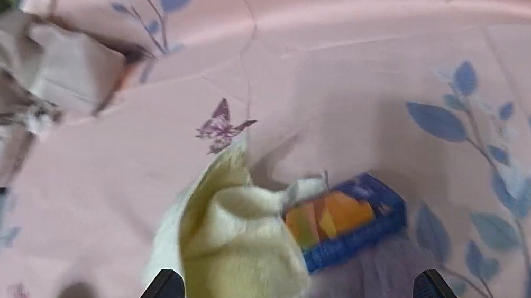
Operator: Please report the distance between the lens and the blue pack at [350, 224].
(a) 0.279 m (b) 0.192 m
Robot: b
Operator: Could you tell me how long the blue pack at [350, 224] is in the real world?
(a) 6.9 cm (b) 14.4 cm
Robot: a
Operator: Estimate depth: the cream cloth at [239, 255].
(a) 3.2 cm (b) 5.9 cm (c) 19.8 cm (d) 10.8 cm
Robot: c
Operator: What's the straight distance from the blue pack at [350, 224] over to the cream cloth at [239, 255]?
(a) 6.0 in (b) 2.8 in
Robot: b
